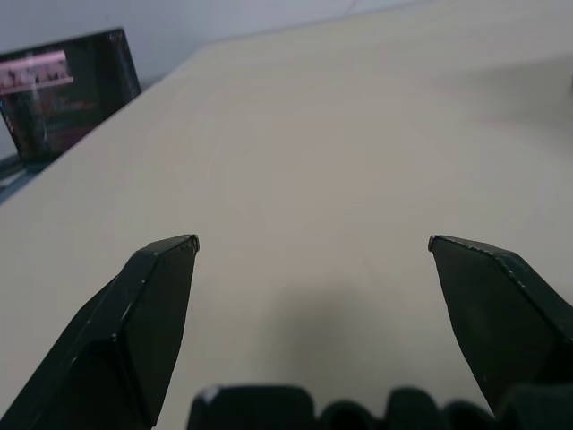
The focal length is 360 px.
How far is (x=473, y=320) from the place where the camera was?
0.269 ft

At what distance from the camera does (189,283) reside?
9.6cm

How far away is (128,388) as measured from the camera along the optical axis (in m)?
0.064

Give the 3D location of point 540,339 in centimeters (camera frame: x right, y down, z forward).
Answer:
(4.6, 2.2, 6.3)

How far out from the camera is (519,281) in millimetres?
69

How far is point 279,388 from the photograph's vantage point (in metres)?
0.058

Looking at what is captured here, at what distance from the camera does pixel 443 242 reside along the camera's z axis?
0.097 meters

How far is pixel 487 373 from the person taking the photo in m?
0.076

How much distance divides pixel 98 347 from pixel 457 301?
8.1 centimetres

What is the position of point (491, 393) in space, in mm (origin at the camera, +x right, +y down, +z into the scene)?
(44, 38, 74)

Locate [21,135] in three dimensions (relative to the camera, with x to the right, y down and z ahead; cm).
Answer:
(-62.8, -19.1, 82.5)

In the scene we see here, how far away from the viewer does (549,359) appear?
0.061 m

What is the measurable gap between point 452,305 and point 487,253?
0.020 m

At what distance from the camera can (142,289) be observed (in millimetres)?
67

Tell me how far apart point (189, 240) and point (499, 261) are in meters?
0.076
